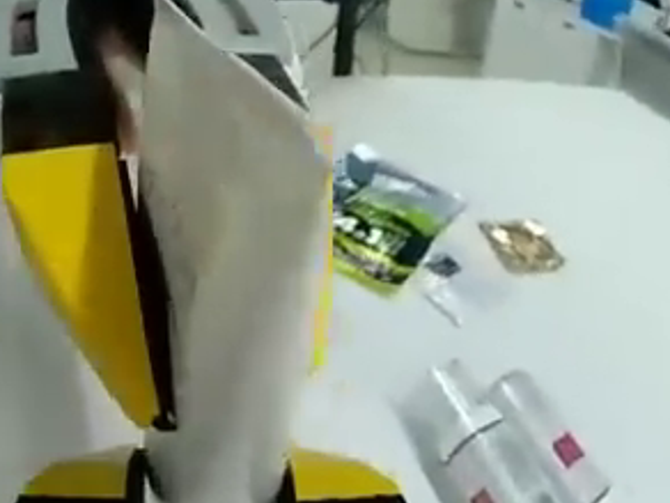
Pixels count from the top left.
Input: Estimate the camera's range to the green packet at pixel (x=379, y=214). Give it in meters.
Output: approx. 0.374m
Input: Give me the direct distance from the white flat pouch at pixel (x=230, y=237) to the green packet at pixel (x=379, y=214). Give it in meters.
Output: approx. 0.323m
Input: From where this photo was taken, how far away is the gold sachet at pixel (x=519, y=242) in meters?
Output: approx. 0.381m
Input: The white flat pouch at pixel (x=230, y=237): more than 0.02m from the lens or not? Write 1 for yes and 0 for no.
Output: 1
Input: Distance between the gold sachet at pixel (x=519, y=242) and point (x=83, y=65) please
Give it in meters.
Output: approx. 0.362m
